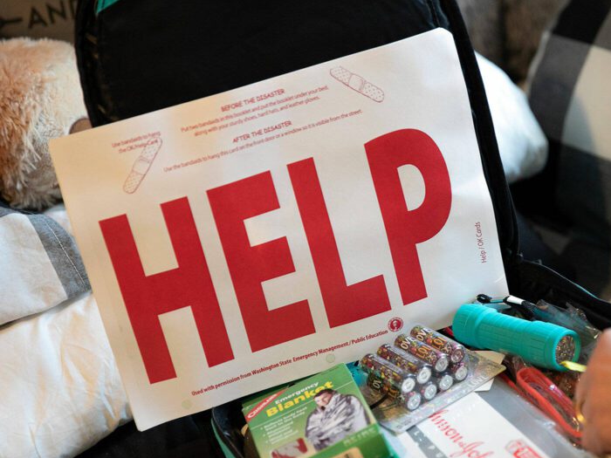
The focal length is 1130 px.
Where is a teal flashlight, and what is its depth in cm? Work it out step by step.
Position in the image: (516, 336)
Opposite edges: (453, 319), (580, 353)
Apparent span = √((580 − 453)² + (353 − 319)²) = 131 px
True span ≈ 8.5 cm
Distance from the camera = focal length × true span ÷ apparent span = 1130 × 8.5 ÷ 131 = 73.3 cm
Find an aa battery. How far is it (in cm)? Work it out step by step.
Position in the image: (440, 342)
Opposite edges: (413, 328), (464, 357)
Apparent span = √((464 − 413)² + (357 − 328)²) = 59 px
True span ≈ 3.9 cm
Distance from the camera = focal length × true span ÷ apparent span = 1130 × 3.9 ÷ 59 = 74.7 cm
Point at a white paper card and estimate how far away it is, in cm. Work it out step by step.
Position in the image: (284, 222)
Opposite edges: (98, 297), (477, 144)
Apparent span = √((477 − 98)² + (297 − 144)²) = 409 px
True span ≈ 27.4 cm
Distance from the camera = focal length × true span ÷ apparent span = 1130 × 27.4 ÷ 409 = 75.7 cm
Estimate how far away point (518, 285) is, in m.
0.828
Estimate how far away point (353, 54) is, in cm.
76.4
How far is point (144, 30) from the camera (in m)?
0.738
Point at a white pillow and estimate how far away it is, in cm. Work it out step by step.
Position in the image: (513, 124)
Opposite edges: (477, 53), (532, 175)
Apparent span = √((532 − 477)² + (175 − 53)²) = 134 px
True span ≈ 12.2 cm
Distance from the camera = focal length × true span ÷ apparent span = 1130 × 12.2 ÷ 134 = 102.9 cm
